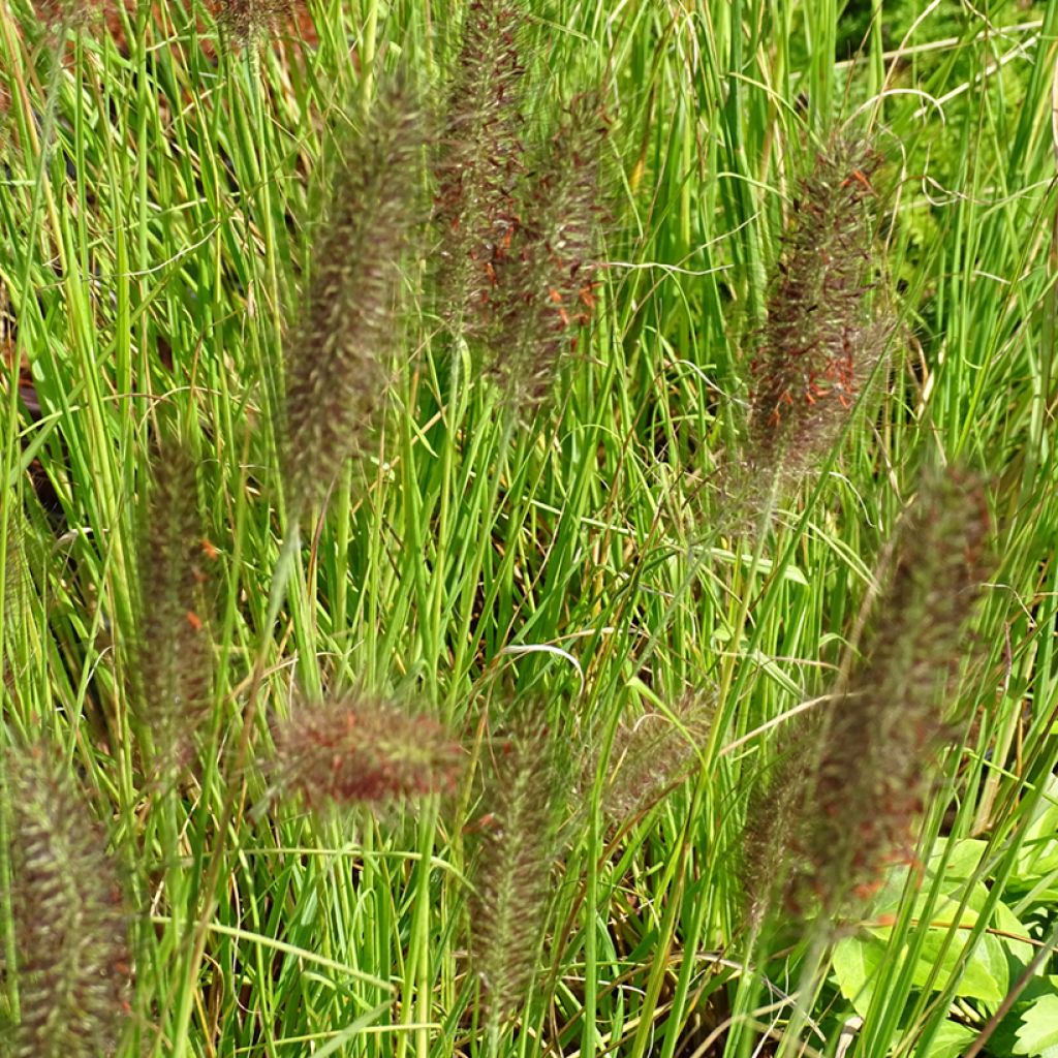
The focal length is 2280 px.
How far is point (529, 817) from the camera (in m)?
0.769
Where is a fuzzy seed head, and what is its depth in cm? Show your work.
Location: (350, 302)
Edges: (303, 511), (395, 86)
Apparent size = sqrt((395 - 303)^2 + (511 - 86)^2) = 435 px
Real size ≈ 12.5 cm
Distance from the camera = focal length * real size / apparent size = 2280 * 12.5 / 435 = 65.5 cm
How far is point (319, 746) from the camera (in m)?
0.669
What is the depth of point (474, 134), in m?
0.807
